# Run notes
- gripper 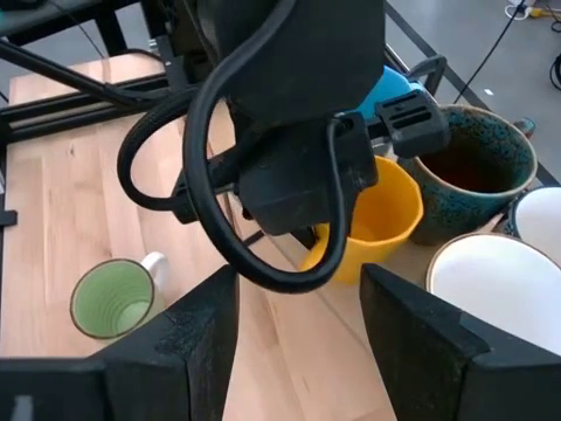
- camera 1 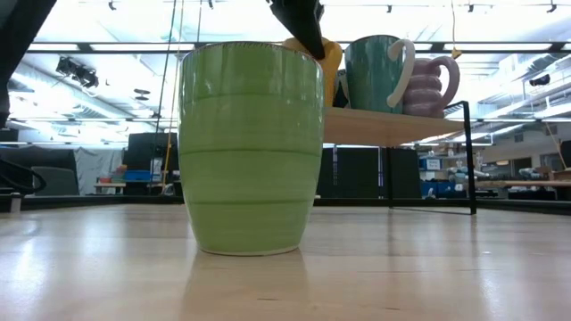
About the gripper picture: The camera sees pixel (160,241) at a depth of 54.9 centimeters.
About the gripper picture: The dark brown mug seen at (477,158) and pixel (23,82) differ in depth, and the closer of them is the dark brown mug seen at (477,158).
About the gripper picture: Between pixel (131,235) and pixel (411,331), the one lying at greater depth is pixel (131,235).
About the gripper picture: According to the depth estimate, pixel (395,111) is 22.7 centimeters from the camera.
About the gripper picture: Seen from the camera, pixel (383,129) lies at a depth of 22.9 centimeters.
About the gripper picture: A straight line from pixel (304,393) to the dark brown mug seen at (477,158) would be 31.5 centimeters long.
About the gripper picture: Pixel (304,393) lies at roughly 44.0 centimeters from the camera.
